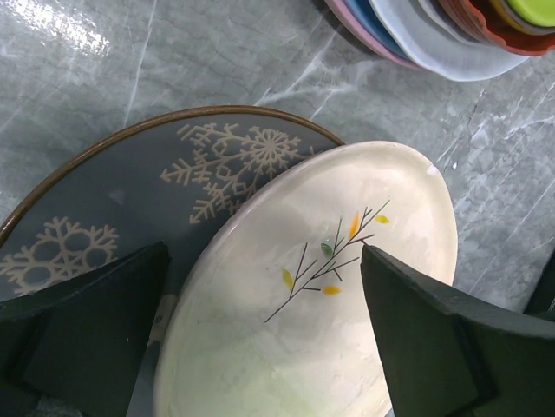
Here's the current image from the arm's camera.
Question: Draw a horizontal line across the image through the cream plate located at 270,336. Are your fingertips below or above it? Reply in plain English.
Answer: The fingertips appear above the cream plate located at 270,336 in the image.

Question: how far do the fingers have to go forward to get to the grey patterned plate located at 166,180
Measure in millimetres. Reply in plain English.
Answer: The approach depth from the fingertips to the grey patterned plate located at 166,180 is about 18 millimetres.

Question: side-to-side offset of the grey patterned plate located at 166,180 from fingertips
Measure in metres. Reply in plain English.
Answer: The TCP must translate sideways to align with the grey patterned plate located at 166,180, by 0.040 metres left.

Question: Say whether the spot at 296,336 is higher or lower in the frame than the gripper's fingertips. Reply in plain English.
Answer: The spot at 296,336 is lower in the frame.

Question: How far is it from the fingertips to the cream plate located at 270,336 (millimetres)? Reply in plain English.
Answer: Measured at the fingertips, my distance to the cream plate located at 270,336 is 48 millimetres.

